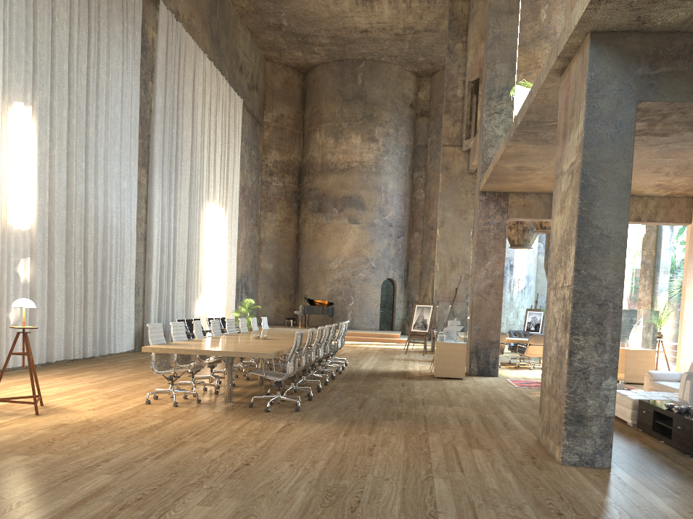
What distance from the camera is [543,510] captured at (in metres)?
4.23

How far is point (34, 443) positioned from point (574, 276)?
5088mm

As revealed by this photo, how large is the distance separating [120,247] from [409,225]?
54.1 feet

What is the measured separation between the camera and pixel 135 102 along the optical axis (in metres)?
15.2

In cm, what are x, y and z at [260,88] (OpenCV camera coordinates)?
(-354, -702, 2770)

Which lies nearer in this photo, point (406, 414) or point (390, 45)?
point (406, 414)

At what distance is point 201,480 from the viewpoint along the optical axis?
4627 millimetres

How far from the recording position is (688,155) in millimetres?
9864

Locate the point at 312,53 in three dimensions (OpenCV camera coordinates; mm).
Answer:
(-1383, -8316, 27421)

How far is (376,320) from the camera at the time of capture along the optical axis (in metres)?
27.2

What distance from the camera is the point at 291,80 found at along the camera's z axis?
2910 centimetres

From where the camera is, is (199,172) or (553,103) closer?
(553,103)

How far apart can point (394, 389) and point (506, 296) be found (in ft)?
56.6

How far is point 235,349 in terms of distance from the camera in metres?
7.80

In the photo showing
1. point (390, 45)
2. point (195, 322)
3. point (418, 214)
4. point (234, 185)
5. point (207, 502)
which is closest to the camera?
point (207, 502)

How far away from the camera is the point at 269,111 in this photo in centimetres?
2842

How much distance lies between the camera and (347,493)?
14.6ft

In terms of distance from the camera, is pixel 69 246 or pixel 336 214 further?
pixel 336 214

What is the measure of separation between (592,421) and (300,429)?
2.98 m

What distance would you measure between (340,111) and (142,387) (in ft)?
66.4

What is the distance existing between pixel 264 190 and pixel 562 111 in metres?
22.2

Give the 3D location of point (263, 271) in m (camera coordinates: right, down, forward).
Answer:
(-3.62, 0.54, 27.90)

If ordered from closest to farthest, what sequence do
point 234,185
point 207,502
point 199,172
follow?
point 207,502, point 199,172, point 234,185
